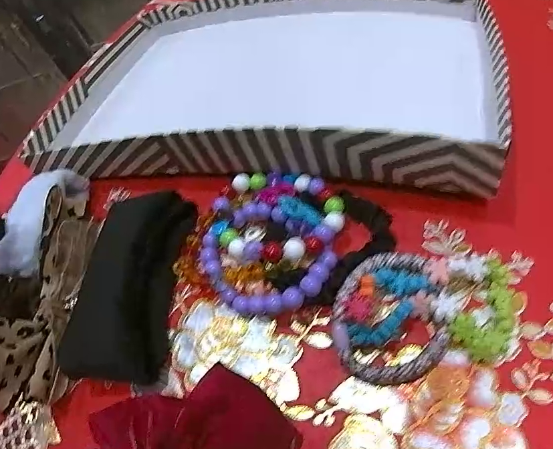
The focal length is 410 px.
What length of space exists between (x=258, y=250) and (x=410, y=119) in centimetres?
13.2

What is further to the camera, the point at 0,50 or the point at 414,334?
the point at 0,50

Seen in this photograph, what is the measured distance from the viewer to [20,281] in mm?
226

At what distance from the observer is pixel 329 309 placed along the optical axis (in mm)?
186

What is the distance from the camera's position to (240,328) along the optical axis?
191 millimetres

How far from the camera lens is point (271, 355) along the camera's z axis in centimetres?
17.9

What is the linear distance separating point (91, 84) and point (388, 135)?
291 mm

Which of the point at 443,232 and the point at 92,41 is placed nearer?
the point at 443,232

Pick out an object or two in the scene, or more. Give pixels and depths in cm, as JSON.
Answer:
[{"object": "leopard bow", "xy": [22, 339], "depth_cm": 18.7}, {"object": "striped box", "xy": [269, 156], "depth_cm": 22.0}]

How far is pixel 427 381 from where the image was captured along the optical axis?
15.5 centimetres

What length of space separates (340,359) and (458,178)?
10.5 cm

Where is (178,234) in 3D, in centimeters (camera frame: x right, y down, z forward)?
(-5.3, 0.4, 22.0)

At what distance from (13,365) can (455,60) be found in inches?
13.55

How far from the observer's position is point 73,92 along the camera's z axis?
33.0cm

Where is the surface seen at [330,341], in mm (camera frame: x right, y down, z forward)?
(24, 51, 177)

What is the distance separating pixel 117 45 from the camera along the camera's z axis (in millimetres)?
371

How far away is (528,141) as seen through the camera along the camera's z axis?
22.1cm
